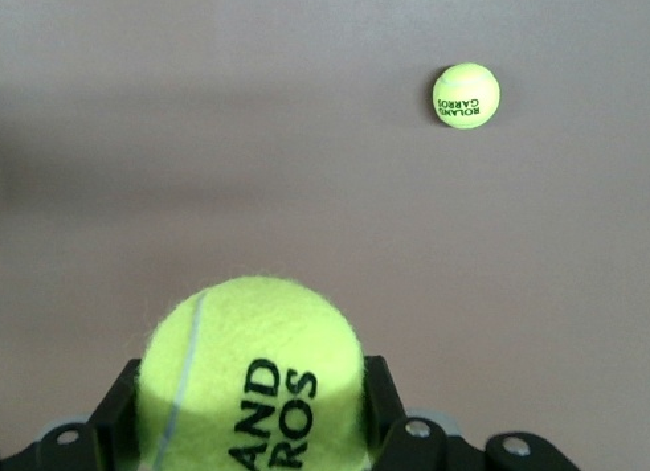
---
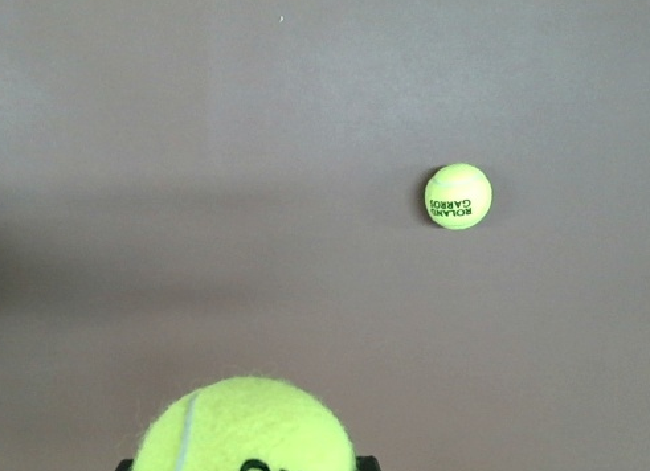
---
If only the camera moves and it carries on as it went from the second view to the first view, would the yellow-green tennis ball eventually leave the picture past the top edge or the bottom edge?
The top edge.
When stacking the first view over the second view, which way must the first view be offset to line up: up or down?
Down.
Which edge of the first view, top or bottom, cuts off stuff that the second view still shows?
Top.
